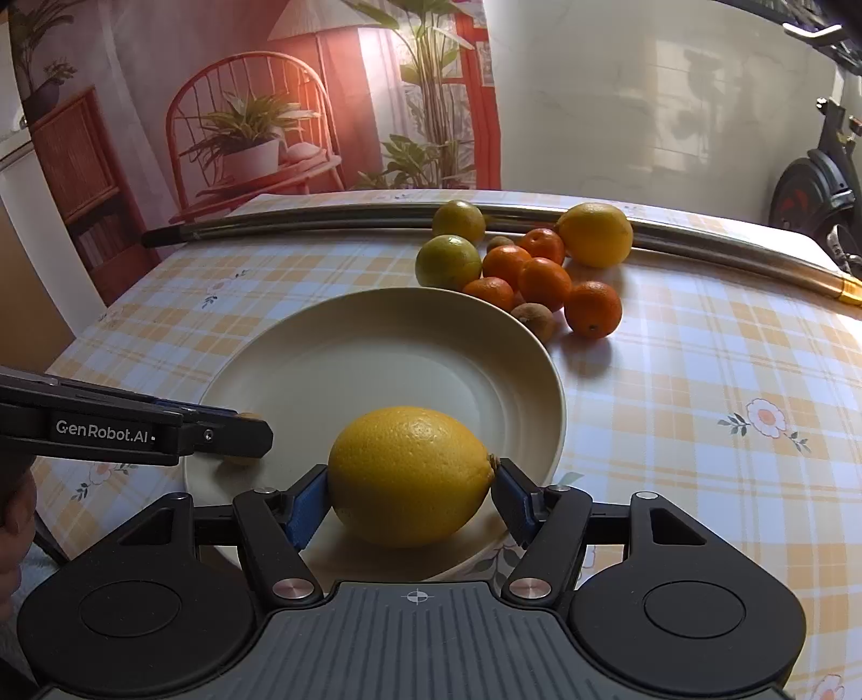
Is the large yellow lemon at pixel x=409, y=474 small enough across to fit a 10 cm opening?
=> yes
